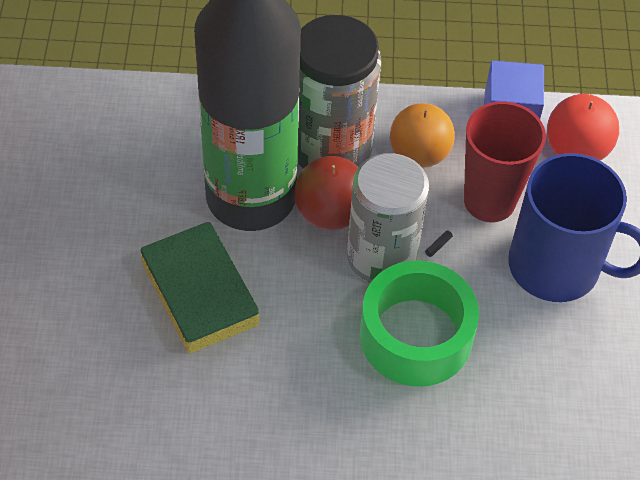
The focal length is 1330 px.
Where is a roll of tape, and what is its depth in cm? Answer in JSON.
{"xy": [425, 289], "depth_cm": 121.4}
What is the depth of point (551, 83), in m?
2.596
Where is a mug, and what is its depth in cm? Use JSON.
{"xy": [575, 206], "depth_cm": 124.7}
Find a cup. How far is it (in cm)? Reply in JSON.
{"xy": [501, 142], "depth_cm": 126.4}
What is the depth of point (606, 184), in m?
1.195
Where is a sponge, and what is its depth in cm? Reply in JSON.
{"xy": [199, 287], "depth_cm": 120.1}
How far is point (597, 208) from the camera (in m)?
1.227
